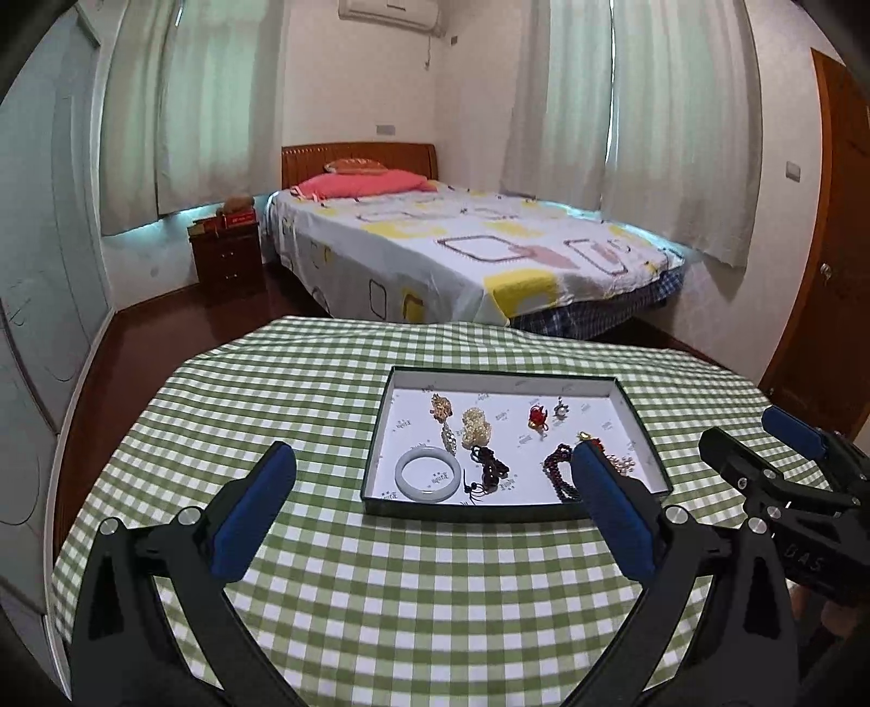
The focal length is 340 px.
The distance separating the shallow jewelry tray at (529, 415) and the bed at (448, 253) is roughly 49.3 cm.
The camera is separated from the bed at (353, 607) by 21.1 cm.
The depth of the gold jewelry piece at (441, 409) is 41.6 cm.
